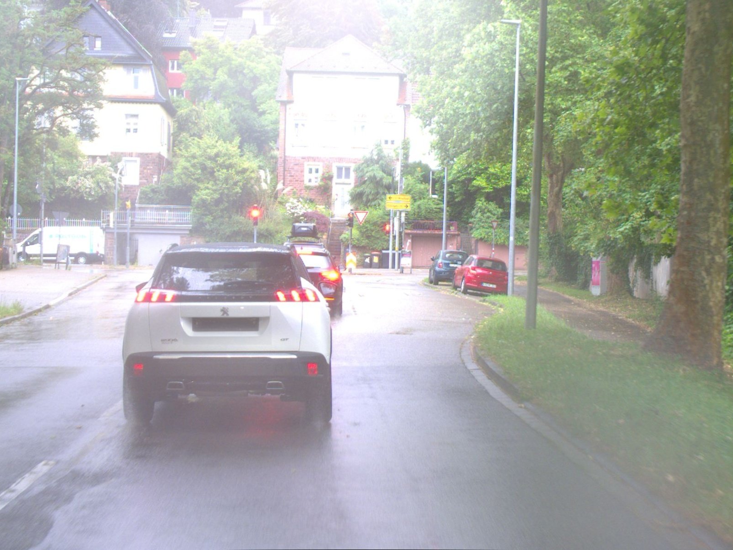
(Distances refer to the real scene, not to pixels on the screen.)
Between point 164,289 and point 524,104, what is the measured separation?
139 ft

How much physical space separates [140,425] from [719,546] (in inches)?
223

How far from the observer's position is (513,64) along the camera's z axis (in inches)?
1929

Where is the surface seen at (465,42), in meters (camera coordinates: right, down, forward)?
(3.87, -9.02, 61.42)

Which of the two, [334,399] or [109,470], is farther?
[334,399]

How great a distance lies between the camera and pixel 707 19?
19.1 metres

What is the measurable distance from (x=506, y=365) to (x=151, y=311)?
703cm

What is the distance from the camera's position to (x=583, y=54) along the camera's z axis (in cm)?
5161

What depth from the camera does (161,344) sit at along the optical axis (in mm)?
12414

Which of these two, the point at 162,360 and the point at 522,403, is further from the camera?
the point at 522,403

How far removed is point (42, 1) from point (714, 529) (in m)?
68.9

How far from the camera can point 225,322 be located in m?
12.4

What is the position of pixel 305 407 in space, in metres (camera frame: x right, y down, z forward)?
(-0.49, 1.06, 12.58)

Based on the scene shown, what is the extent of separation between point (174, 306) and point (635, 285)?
45.6 metres

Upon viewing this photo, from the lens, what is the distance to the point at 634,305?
5434cm

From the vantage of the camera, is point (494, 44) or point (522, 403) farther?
point (494, 44)

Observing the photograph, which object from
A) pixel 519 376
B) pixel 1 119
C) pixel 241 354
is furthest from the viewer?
pixel 1 119

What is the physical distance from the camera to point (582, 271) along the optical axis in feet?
235

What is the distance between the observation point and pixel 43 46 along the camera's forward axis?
7605 cm

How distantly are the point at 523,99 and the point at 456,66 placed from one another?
841 centimetres

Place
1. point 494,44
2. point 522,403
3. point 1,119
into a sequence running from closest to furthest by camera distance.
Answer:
point 522,403
point 494,44
point 1,119

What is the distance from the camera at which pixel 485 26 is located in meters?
55.7

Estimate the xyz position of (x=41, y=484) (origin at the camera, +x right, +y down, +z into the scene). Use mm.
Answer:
(-2056, 1316, 9921)
